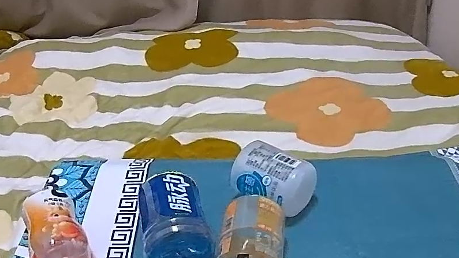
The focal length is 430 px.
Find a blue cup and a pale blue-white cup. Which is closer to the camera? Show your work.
Blue cup: pixel (175, 225), depth ~ 36.6 cm
Pale blue-white cup: pixel (273, 176), depth ~ 42.1 cm
Depths: 36.6 < 42.1
Answer: blue cup
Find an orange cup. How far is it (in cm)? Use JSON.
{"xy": [250, 249], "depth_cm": 34.4}
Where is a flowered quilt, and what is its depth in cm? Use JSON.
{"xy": [207, 84], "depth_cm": 104.6}
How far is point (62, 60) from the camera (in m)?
1.20
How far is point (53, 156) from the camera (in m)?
0.88
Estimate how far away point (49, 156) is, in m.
0.88
